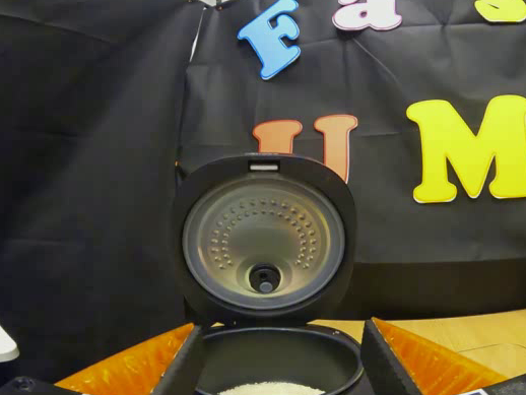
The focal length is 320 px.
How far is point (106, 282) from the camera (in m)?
0.794
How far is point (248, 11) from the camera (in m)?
1.037
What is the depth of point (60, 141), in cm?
72.3
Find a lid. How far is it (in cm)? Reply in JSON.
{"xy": [263, 217], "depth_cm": 35.8}
